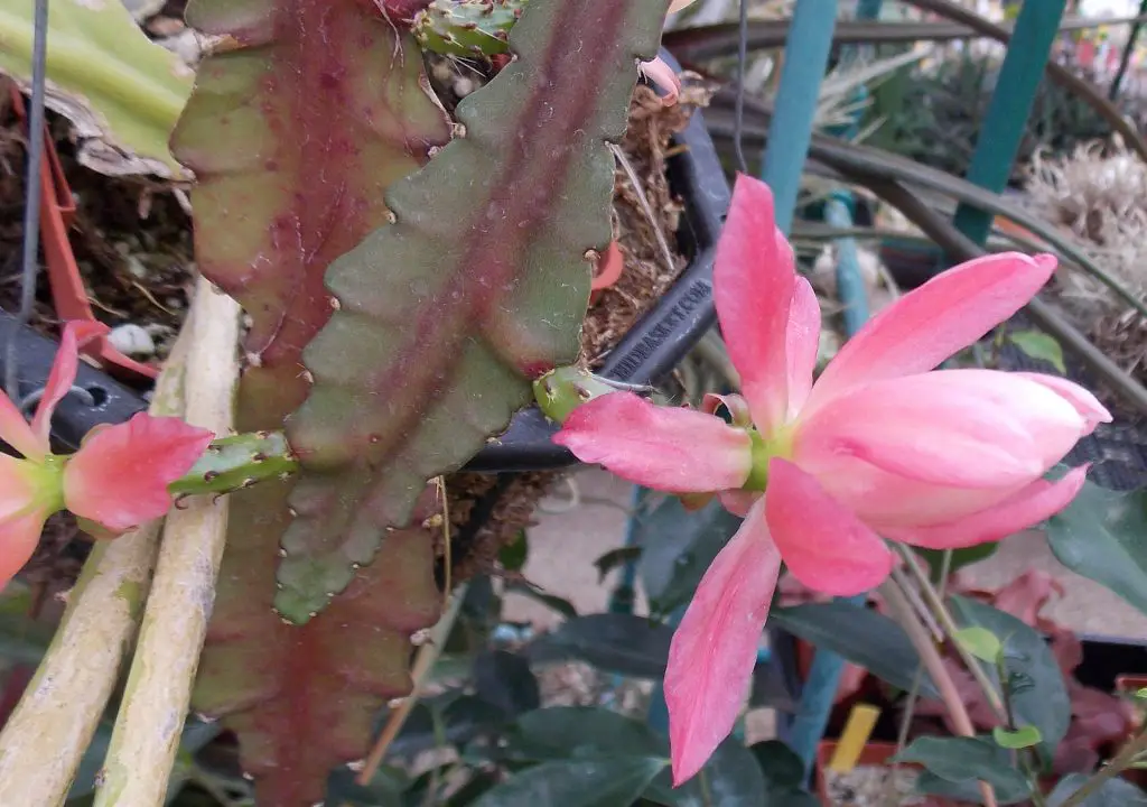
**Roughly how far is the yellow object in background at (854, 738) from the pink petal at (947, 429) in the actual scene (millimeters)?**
309

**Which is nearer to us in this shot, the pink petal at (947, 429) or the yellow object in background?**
pink petal

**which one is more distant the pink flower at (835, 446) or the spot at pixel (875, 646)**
spot at pixel (875, 646)

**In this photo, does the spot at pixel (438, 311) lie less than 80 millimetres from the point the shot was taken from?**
no

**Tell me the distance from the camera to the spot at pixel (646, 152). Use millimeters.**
307

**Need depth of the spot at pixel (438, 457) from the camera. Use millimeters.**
203

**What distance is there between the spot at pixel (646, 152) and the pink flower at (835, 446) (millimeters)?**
156

